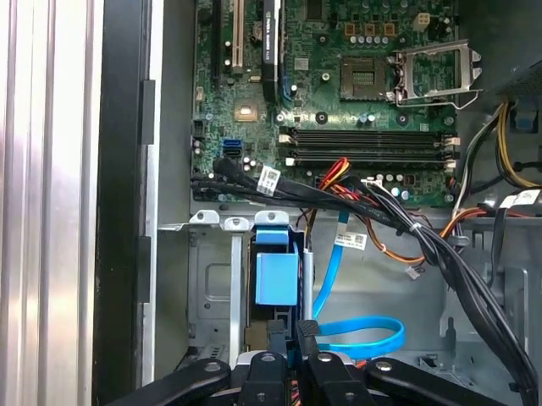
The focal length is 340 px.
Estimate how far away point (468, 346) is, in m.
0.290
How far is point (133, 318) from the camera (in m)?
0.155
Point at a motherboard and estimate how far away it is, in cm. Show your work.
Location: (298, 76)
Opposite edges: (194, 103), (446, 103)
Size in pixels = 446 - 194 = 252 px
Physical size ~ 22.7 cm
Distance from the camera = focal length * physical size / size in pixels = 340 * 22.7 / 252 = 30.6 cm
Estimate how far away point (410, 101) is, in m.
0.310
